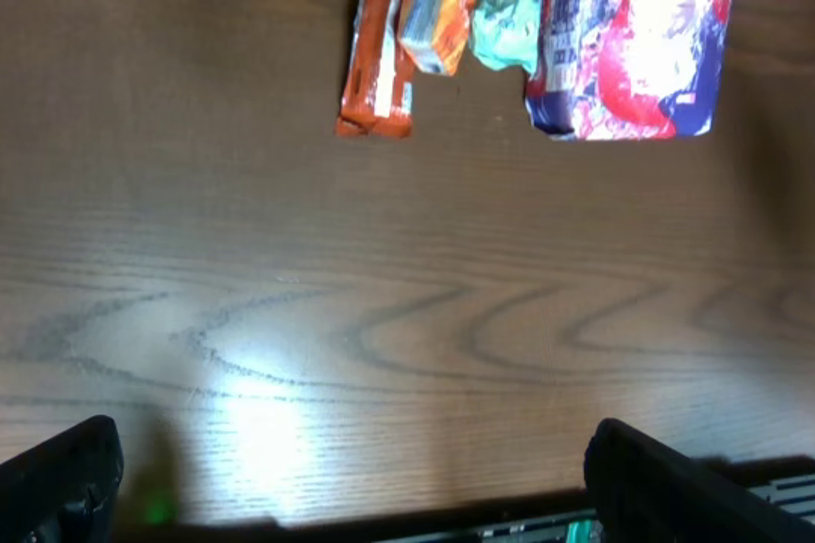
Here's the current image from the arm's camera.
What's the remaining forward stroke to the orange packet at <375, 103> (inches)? 10in.
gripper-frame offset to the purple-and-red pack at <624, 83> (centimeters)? Right by 17cm, up by 4cm and forward by 26cm.
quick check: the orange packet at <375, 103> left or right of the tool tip Right.
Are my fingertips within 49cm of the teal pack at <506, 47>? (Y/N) Y.
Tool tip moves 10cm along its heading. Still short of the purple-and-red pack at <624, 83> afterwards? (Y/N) Y.
